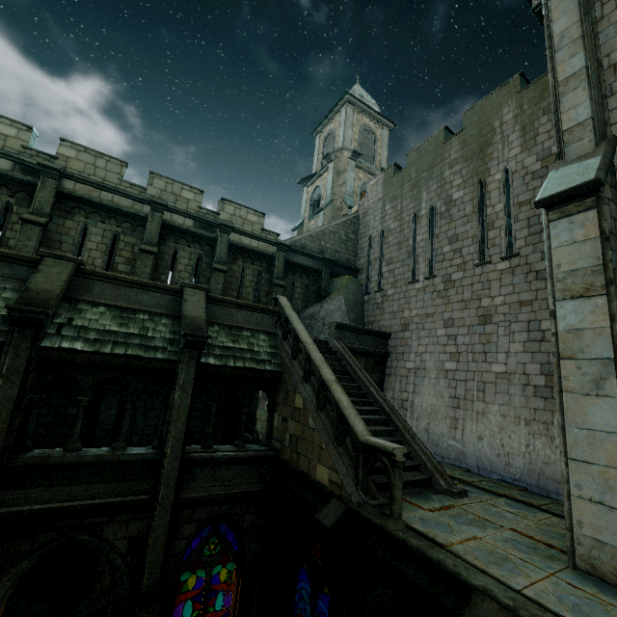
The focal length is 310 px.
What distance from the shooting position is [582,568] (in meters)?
4.54

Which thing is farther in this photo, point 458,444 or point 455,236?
point 455,236

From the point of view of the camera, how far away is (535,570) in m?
4.49

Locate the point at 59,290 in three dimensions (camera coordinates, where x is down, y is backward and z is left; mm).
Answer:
(-435, -7527, 6081)

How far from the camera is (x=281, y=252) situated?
50.8ft

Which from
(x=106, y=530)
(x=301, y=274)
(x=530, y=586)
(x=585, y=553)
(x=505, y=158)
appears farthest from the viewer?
(x=301, y=274)

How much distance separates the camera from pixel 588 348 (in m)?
4.97

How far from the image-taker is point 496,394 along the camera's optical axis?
970 cm

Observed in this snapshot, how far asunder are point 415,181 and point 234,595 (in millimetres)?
17468

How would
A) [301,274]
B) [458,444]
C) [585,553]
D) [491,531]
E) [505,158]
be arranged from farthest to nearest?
[301,274], [505,158], [458,444], [491,531], [585,553]

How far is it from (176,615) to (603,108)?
20.7m

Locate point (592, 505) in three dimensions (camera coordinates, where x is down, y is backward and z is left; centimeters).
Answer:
(293, -458, -421)

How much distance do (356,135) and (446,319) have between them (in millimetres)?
20829

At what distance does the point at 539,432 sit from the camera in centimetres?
848

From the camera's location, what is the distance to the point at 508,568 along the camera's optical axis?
4.47 m

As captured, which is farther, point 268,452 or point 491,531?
point 268,452

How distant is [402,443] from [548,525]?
3.34 meters

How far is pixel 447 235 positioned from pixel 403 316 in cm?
395

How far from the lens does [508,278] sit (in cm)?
1055

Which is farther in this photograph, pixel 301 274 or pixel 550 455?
pixel 301 274

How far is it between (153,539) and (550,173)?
12.0m

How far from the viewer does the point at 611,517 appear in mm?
4391

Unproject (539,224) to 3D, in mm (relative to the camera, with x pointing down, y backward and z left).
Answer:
(-2771, -10133, -7584)
